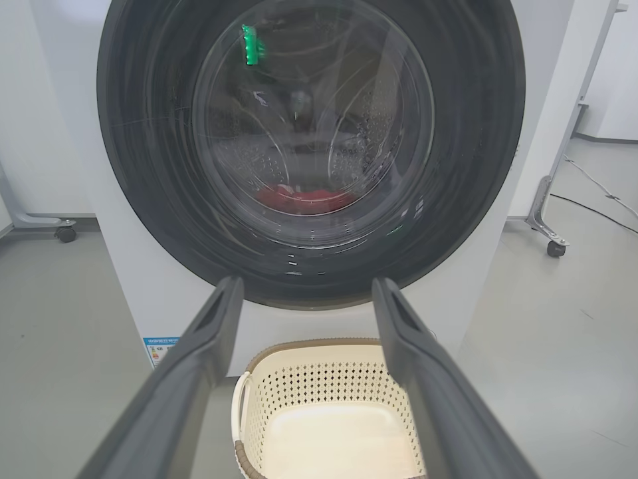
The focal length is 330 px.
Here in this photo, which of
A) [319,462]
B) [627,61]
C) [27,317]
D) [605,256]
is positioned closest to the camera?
[319,462]

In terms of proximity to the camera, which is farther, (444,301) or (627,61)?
(627,61)

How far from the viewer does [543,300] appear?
864 millimetres

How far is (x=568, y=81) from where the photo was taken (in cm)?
93.1

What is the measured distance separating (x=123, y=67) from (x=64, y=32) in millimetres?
76

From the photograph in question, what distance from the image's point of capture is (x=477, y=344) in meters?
0.711

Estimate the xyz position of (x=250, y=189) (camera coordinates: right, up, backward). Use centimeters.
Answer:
(-9.8, 7.1, -46.4)

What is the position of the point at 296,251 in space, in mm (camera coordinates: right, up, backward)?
(-31, -17, -440)

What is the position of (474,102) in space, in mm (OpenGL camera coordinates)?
(169, 148, -358)

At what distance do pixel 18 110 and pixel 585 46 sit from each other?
5.220ft

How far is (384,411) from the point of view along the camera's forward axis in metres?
0.543

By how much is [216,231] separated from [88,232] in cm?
99.3

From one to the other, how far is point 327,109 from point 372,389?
451 millimetres

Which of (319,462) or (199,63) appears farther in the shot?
(319,462)

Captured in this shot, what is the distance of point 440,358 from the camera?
0.070 metres

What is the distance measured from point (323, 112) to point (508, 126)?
0.218 meters

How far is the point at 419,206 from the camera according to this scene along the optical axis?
16.51 inches

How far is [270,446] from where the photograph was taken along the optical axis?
482 mm

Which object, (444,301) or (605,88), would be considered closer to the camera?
(444,301)

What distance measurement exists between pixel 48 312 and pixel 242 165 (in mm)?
694

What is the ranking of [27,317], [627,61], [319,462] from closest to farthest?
1. [319,462]
2. [27,317]
3. [627,61]

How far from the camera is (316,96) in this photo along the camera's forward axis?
16.40 inches

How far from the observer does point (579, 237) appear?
47.33 inches
